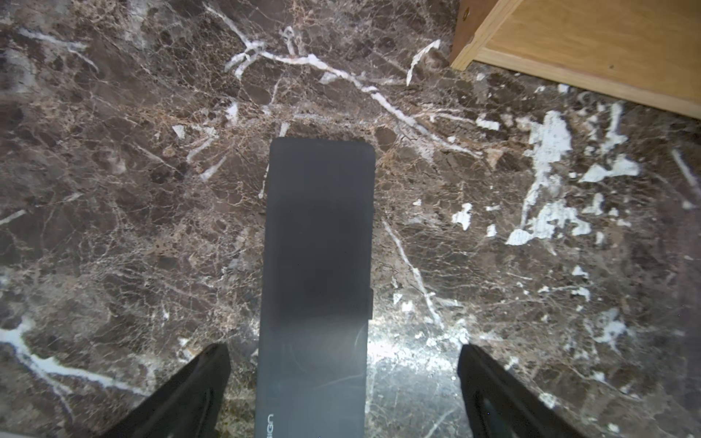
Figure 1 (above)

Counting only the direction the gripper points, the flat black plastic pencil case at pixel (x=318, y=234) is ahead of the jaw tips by 70 millimetres.
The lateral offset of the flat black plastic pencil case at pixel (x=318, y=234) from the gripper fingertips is 15 millimetres to the left.
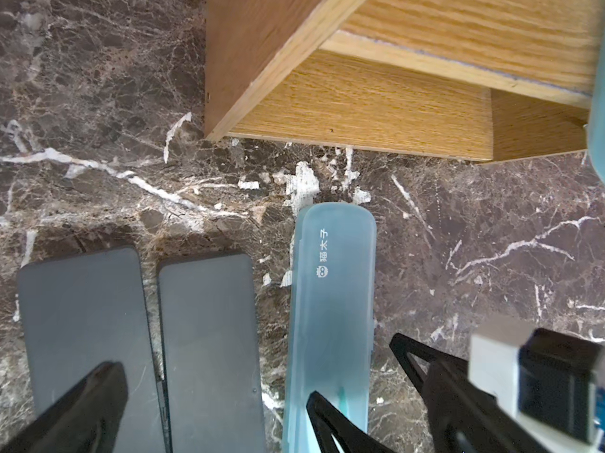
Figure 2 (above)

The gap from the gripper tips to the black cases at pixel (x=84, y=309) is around 156 millimetres.
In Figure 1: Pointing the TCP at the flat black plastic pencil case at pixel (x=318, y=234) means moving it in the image up.
